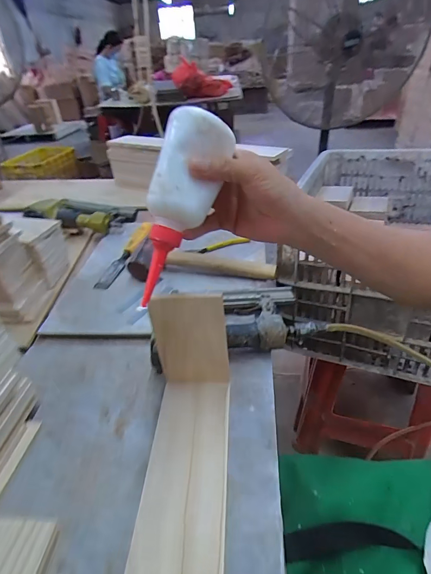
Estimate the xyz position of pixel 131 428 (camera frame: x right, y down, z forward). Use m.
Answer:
(-0.106, 0.180, 0.421)

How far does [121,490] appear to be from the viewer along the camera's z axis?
0.356m

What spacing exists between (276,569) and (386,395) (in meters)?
1.002

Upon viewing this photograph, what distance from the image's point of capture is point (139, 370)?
495 mm

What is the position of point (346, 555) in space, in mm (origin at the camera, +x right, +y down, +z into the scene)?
(134, 276, 341)

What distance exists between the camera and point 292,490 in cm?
38.6

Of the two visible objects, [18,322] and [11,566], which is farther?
[18,322]

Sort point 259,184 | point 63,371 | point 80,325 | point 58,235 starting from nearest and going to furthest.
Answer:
1. point 259,184
2. point 63,371
3. point 80,325
4. point 58,235

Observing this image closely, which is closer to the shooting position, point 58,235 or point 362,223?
point 362,223

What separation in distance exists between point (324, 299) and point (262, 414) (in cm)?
31.4

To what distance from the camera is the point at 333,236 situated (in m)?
0.320

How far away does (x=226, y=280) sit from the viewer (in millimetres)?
643

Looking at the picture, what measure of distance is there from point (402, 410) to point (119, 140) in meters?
1.262

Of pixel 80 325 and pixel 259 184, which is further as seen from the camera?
pixel 80 325

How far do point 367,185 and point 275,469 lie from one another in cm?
91.6

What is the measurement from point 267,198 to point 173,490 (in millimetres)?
311

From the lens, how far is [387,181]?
98.9 cm

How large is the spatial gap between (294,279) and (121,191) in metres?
0.712

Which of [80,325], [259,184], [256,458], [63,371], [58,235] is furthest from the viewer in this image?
[58,235]

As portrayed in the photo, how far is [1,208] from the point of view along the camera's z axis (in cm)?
106.2

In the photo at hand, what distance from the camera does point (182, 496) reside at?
34.3 cm

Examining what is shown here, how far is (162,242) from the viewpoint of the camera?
29.3 centimetres

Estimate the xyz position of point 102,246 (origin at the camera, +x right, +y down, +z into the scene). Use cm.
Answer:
(-28.7, -10.3, 84.1)
